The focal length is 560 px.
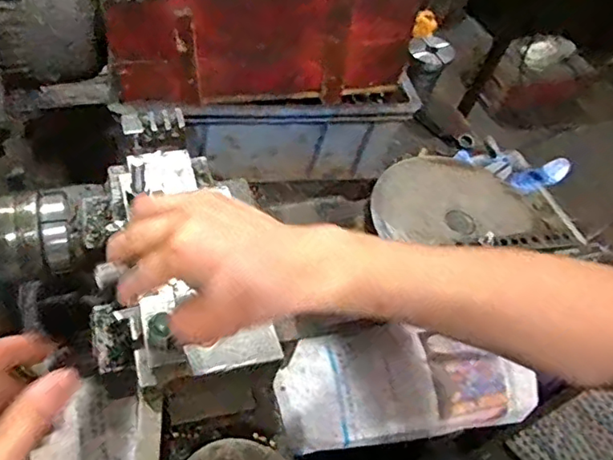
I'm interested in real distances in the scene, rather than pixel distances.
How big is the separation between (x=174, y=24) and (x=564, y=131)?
78.26 inches

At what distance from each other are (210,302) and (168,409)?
0.178 meters

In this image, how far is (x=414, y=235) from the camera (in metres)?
0.621

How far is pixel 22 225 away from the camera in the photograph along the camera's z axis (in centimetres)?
40.6

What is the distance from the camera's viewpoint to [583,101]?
2325 millimetres

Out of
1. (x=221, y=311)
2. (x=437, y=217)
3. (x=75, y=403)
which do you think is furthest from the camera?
(x=437, y=217)

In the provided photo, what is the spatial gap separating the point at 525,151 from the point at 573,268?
2.143 metres

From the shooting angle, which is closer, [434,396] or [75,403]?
[75,403]

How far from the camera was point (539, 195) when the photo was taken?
0.838m

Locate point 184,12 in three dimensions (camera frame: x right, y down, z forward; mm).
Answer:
(-132, -235, 580)

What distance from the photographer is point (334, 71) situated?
2.250ft

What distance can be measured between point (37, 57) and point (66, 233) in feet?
0.940

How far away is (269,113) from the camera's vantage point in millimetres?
715

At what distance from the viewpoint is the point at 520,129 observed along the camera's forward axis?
7.534ft

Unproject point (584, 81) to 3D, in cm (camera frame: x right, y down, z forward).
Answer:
(99.3, -55.4, 225.2)

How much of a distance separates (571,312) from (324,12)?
405 millimetres

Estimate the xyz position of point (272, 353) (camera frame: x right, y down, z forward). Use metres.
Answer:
(-0.029, 0.095, 0.445)

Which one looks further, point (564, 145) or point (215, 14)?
point (564, 145)

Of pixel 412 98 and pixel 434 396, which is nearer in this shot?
pixel 434 396

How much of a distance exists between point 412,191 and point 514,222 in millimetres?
109

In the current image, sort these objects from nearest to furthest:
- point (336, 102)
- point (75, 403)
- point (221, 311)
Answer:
1. point (221, 311)
2. point (75, 403)
3. point (336, 102)

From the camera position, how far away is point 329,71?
0.683 meters

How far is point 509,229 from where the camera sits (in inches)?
25.50
